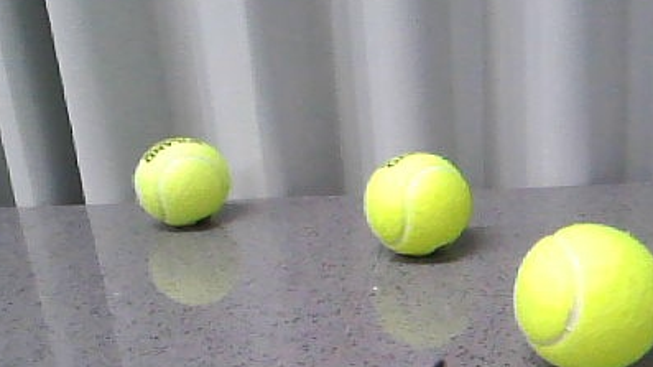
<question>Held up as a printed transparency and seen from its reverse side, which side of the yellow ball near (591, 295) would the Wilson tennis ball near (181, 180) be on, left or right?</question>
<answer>Right</answer>
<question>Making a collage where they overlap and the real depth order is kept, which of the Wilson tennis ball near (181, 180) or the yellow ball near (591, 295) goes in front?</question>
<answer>The yellow ball</answer>
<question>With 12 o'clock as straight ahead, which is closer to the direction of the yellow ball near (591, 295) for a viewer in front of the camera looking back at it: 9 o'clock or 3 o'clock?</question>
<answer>9 o'clock</answer>
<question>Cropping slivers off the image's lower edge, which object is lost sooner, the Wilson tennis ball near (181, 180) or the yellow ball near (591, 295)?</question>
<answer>The yellow ball</answer>
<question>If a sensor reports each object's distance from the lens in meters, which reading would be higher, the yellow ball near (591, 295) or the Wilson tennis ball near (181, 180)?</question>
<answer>The Wilson tennis ball</answer>
